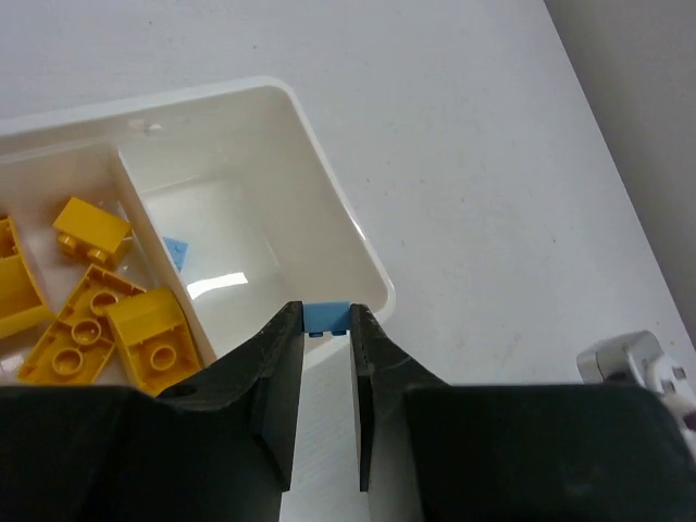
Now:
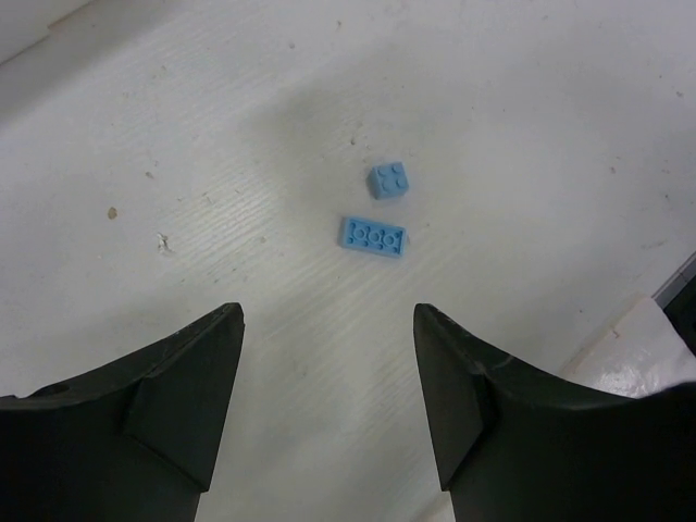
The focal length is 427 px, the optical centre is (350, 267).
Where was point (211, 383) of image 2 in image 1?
on the gripper
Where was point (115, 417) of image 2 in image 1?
on the gripper
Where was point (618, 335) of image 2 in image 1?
out of view
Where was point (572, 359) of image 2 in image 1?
out of view
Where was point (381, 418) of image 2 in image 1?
out of view
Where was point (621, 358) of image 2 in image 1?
out of view
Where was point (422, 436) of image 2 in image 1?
out of view
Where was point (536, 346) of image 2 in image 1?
out of view
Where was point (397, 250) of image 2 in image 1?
out of view
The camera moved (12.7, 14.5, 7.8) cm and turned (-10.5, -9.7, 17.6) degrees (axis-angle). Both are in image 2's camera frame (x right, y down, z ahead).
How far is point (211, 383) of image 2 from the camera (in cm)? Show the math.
Same point in image 1: it moves with the camera, so can't triangulate
Depth ≈ 11.5 cm
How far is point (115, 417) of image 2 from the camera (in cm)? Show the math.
Same point in image 1: it moves with the camera, so can't triangulate
Depth ≈ 6.8 cm
